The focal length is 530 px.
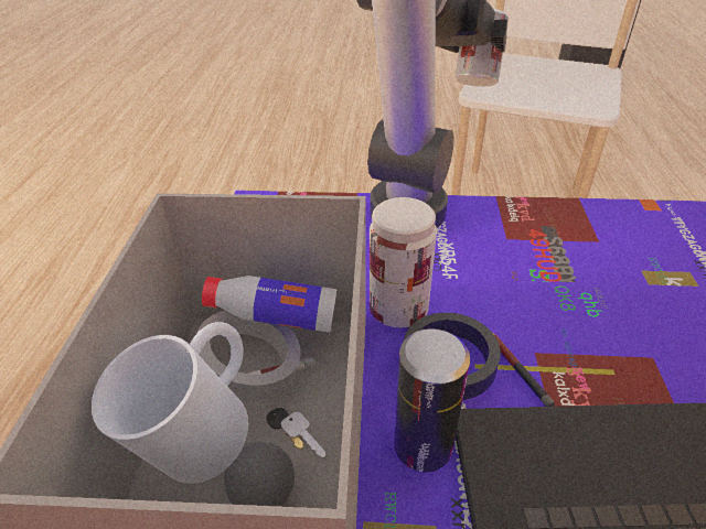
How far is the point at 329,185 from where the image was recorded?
2.048 meters

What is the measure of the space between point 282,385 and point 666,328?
1.405 ft

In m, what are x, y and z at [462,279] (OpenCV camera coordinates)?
(0.137, 0.019, 0.662)

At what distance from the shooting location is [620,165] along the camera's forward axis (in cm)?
212.7

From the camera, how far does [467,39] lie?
77.2cm

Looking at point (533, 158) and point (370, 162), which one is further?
point (533, 158)

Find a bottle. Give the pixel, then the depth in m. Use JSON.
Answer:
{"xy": [273, 301], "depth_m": 0.515}

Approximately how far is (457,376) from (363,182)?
67.82 inches

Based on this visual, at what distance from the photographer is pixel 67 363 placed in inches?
14.22

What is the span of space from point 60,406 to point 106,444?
0.254 feet

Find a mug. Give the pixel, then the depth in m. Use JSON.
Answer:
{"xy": [159, 390], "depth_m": 0.438}

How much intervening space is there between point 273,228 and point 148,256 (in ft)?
0.387

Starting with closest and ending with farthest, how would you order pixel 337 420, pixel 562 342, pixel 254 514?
pixel 254 514 → pixel 337 420 → pixel 562 342

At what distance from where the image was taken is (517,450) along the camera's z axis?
1.546ft

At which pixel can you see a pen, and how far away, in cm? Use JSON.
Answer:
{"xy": [525, 375], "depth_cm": 53.8}

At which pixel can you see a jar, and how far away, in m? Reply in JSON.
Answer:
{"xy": [400, 260], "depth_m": 0.531}

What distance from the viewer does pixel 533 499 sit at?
0.437 meters

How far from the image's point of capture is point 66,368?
0.360 metres

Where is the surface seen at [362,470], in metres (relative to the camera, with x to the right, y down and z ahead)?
(0.008, 0.182, 0.472)

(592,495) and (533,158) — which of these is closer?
(592,495)

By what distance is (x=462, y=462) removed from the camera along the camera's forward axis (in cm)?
46.5
